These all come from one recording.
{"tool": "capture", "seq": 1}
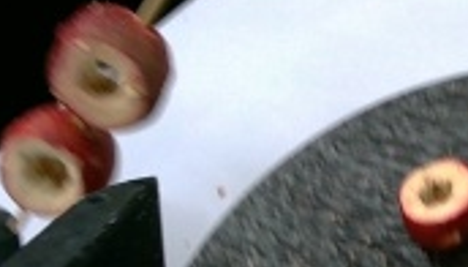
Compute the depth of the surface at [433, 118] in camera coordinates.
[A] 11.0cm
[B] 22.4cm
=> B
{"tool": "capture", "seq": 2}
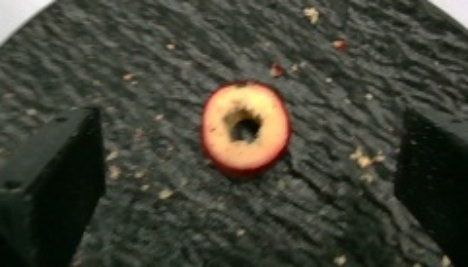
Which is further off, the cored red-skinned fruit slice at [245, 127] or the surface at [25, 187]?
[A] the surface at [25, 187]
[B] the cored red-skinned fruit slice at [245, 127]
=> B
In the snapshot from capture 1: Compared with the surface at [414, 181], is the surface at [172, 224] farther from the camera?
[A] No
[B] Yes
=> B
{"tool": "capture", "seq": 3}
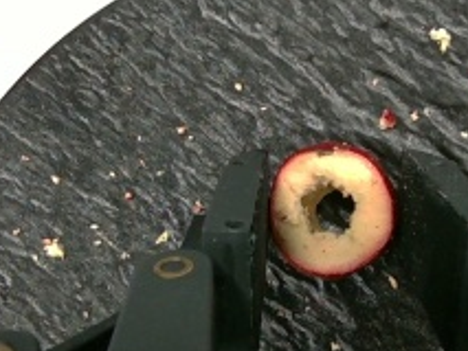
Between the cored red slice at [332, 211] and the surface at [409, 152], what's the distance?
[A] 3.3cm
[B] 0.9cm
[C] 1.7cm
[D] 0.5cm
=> A
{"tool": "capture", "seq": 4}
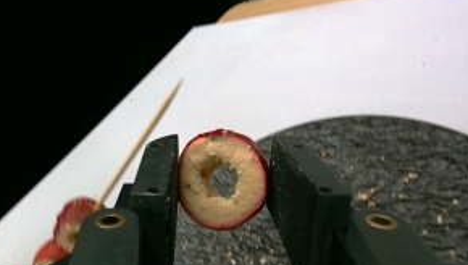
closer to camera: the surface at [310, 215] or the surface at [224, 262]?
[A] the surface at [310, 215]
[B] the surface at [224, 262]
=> A
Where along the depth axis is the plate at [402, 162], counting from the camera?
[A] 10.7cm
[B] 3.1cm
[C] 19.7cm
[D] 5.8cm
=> C
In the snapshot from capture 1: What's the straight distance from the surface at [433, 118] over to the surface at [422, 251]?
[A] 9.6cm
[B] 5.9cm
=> B
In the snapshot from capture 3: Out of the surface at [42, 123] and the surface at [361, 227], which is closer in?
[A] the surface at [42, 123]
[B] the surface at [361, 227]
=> B
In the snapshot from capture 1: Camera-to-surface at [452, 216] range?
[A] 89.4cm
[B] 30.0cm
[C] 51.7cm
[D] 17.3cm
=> D
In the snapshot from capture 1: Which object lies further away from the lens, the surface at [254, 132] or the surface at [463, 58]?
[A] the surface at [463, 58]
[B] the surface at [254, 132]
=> B
